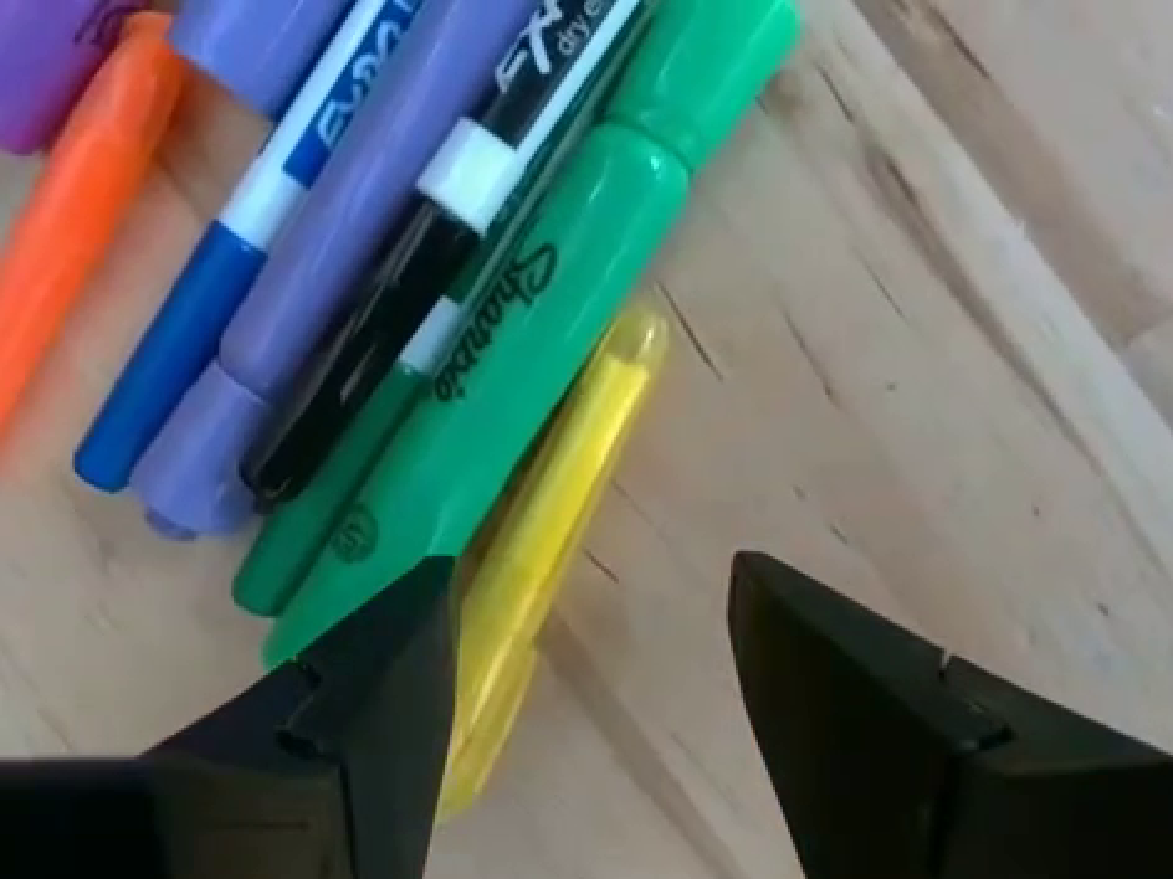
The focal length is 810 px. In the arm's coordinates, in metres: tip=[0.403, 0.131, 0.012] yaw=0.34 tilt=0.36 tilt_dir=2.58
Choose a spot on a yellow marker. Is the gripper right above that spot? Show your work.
Yellow marker: pixel (550, 532)
Going straight down, the gripper lands at: (619, 557)
Gap right in the image: about -0.010 m
Gap up in the image: about 0.006 m
Image right, in the arm's axes = (cos(yaw), sin(yaw)) = (cos(0.34), sin(0.34)) = (0.943, 0.333)
Image up, in the arm's axes = (-sin(yaw), cos(yaw)) = (-0.333, 0.943)
Move = gap right * image right + gap up * image up = -0.010 * (0.943, 0.333) + 0.006 * (-0.333, 0.943) = (-0.011, 0.002) m
Goal = tip + move = (0.403, 0.131) + (-0.011, 0.002) = (0.392, 0.133) m
Distance to move = sqrt((-0.011)^2 + 0.002^2) = 0.011 m
Lined up (within 0.02 m)? 0.011 < 0.02, so yes
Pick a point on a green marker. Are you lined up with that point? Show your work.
Green marker: pixel (513, 373)
Going straight down, the gripper lands at: (619, 557)
Gap right in the image: about -0.013 m
Gap up in the image: about 0.029 m
Image right, in the arm's axes = (cos(yaw), sin(yaw)) = (cos(0.34), sin(0.34)) = (0.943, 0.333)
Image up, in the arm's axes = (-sin(yaw), cos(yaw)) = (-0.333, 0.943)
Move = gap right * image right + gap up * image up = -0.013 * (0.943, 0.333) + 0.029 * (-0.333, 0.943) = (-0.022, 0.023) m
Goal = tip + move = (0.403, 0.131) + (-0.022, 0.023) = (0.381, 0.154) m
Distance to move = sqrt((-0.022)^2 + 0.023^2) = 0.032 m
Lined up (within 0.02 m)? 0.032 >= 0.02, so no
